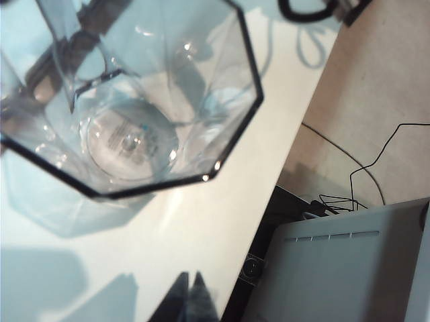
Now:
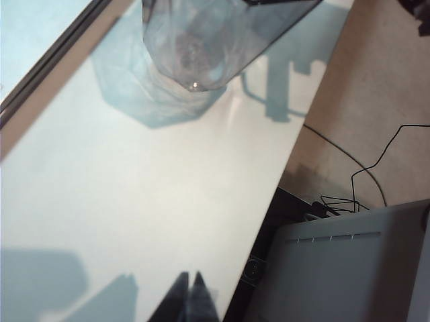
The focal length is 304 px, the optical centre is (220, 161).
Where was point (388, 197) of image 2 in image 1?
[386, 196]
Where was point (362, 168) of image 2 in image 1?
[361, 167]
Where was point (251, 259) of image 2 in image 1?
[250, 258]
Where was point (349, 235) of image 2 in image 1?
[348, 234]
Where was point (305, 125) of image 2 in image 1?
[303, 124]
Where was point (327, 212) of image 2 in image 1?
[326, 210]
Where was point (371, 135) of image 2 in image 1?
[370, 134]
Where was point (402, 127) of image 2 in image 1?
[401, 125]
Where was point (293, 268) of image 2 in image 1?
[292, 267]
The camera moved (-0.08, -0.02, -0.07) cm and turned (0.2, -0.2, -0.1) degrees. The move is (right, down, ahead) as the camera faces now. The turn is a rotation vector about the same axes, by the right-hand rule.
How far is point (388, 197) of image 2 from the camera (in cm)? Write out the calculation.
In image 1: (386, 196)
Lens distortion: small
With the camera's turn undone = (386, 196) rotated by (-0.2, 0.2, 0.1) degrees = (387, 197)
Parallax in x = 387 - 388 = -1 px, too small to triangulate
Depth: about 115.6 cm
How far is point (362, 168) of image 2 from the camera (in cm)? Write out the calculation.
In image 1: (361, 167)
Lens distortion: small
With the camera's turn undone = (361, 167) rotated by (-0.2, 0.2, 0.1) degrees = (362, 168)
Parallax in x = 362 - 362 = 0 px, too small to triangulate
Depth: about 114.0 cm
